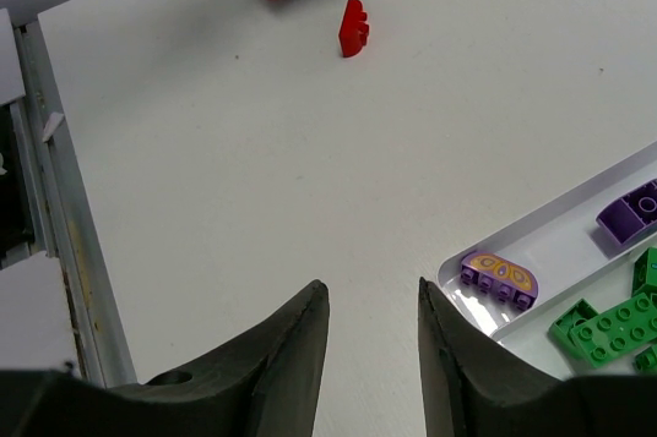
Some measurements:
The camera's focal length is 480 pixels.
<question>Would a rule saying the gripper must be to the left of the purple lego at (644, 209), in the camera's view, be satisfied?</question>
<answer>Yes</answer>
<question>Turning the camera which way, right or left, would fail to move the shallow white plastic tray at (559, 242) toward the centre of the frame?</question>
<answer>Left</answer>
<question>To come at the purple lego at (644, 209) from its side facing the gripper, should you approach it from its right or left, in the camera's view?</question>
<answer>Left</answer>
